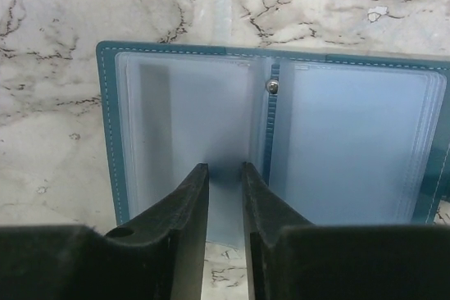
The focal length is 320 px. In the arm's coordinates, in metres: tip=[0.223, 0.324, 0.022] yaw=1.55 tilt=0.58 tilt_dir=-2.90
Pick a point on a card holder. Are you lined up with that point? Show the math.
Card holder: at (348, 138)
Spot straight below the gripper: (227, 168)
Error right in the image ≈ 0.055 m
Error up in the image ≈ 0.017 m
Image right, in the arm's axes = (cos(yaw), sin(yaw)) = (cos(1.55), sin(1.55)) = (0.021, 1.000)
Image up, in the arm's axes = (-sin(yaw), cos(yaw)) = (-1.000, 0.021)
Move = error right × image right + error up × image up = 0.055 × (0.021, 1.000) + 0.017 × (-1.000, 0.021) = (-0.016, 0.055) m
New position = tip + move = (0.223, 0.324) + (-0.016, 0.055) = (0.207, 0.379) m
Distance to move = √((-0.016)² + 0.055²) = 0.057 m
Lined up (within 0.02 m)? 0.057 ≥ 0.02, so no
